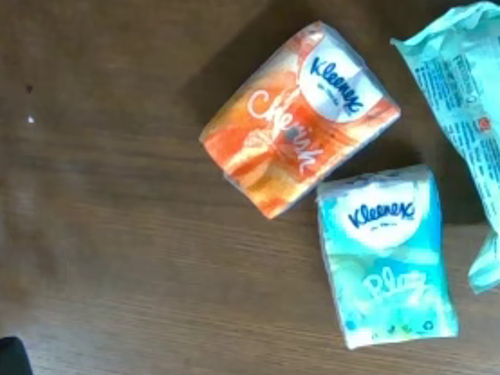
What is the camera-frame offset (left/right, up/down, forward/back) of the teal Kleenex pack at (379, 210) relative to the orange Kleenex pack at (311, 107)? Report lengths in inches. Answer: right: 1.2 inches, down: 1.7 inches, forward: 0.0 inches
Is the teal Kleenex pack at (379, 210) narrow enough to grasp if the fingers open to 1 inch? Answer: no
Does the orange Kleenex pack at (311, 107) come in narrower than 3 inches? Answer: yes
